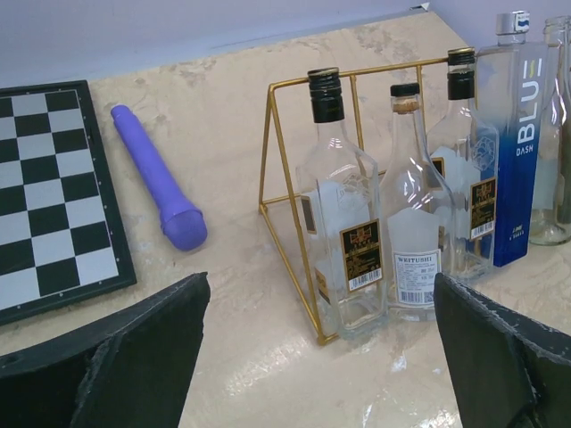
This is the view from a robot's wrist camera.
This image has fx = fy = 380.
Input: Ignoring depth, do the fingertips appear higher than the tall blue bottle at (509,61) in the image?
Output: no
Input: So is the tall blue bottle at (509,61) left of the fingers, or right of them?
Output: right
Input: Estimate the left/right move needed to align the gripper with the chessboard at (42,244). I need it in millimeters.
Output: left: 311 mm
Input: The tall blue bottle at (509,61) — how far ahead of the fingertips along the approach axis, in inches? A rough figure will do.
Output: about 13 in
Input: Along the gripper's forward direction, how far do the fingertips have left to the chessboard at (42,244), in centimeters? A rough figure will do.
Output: about 17 cm
